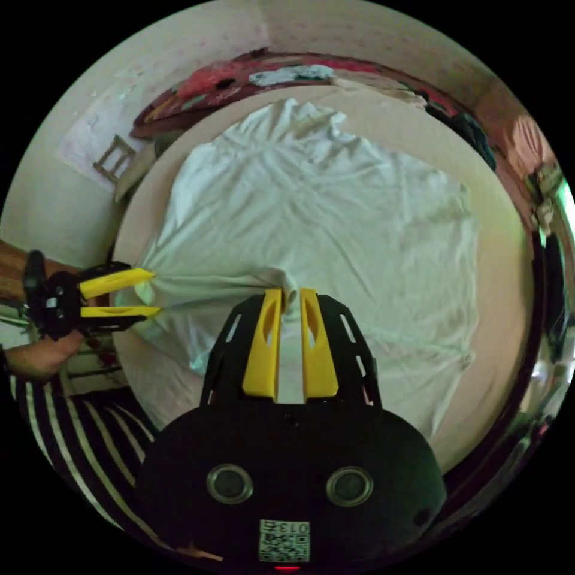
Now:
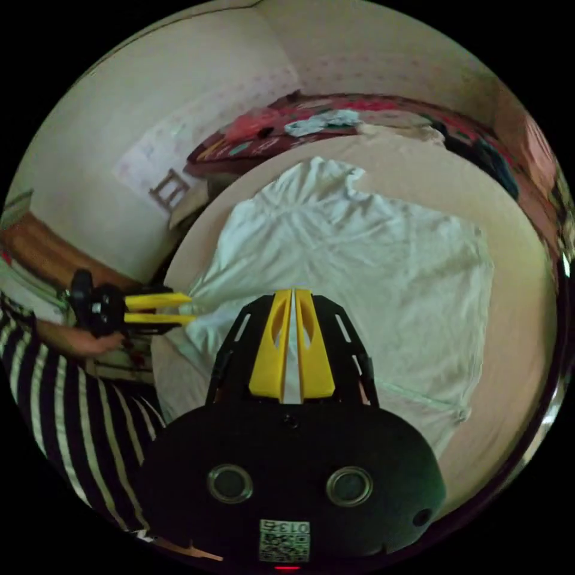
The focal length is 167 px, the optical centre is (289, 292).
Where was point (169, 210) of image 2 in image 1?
[114, 182]
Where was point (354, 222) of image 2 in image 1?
[340, 163]
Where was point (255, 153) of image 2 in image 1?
[212, 104]
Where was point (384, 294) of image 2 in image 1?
[382, 239]
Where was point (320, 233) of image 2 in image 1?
[301, 173]
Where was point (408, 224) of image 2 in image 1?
[398, 170]
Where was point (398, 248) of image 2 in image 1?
[390, 192]
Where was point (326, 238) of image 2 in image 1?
[308, 177]
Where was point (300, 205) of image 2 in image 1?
[274, 143]
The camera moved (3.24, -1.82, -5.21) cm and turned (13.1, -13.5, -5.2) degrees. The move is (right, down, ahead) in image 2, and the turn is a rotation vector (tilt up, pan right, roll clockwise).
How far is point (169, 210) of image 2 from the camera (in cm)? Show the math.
Same point in image 1: (114, 182)
Lens distortion: too large to triangulate
Depth by eye ~ 147.7 cm
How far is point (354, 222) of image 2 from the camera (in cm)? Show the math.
Same point in image 1: (340, 163)
Lens distortion: too large to triangulate
Depth by eye ~ 28.6 cm
